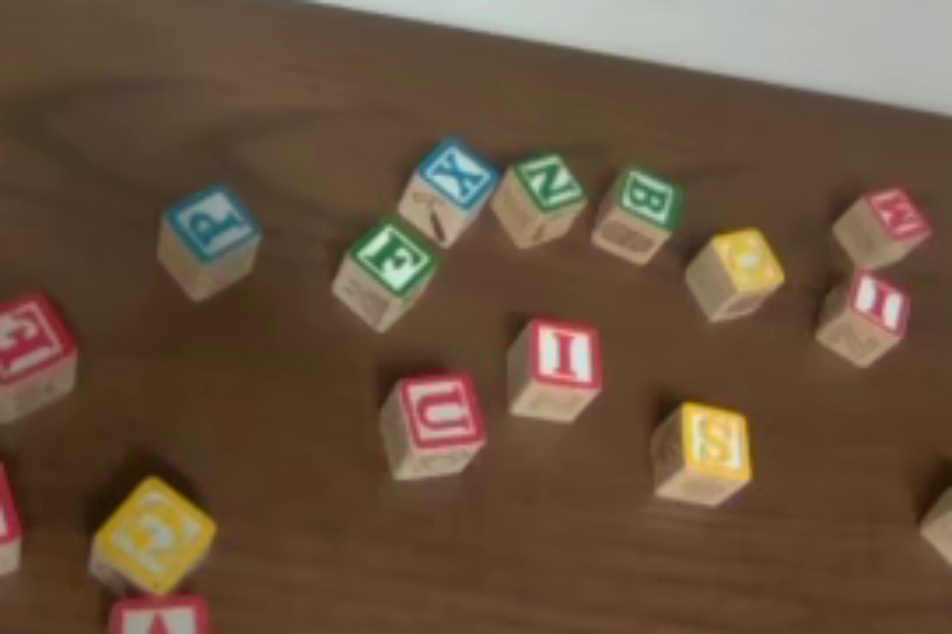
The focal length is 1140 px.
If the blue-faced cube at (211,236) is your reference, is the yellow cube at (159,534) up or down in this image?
down

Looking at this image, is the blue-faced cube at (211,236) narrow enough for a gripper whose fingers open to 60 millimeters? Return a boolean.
True

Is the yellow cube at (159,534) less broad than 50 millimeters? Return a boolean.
True

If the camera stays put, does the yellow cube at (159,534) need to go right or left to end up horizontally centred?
right

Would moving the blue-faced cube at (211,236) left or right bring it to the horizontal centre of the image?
right

